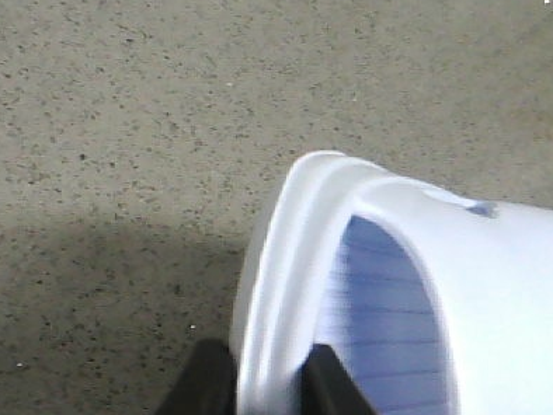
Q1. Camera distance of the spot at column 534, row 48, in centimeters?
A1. It's roughly 62.8 cm from the lens.

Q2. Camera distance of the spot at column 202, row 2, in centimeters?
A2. It's roughly 41.3 cm from the lens.

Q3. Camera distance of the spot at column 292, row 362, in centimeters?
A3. It's roughly 10.8 cm from the lens.

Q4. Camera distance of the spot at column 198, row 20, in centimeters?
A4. It's roughly 40.4 cm from the lens.

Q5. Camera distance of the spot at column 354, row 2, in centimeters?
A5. It's roughly 50.2 cm from the lens.

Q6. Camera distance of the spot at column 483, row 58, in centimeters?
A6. It's roughly 57.2 cm from the lens.

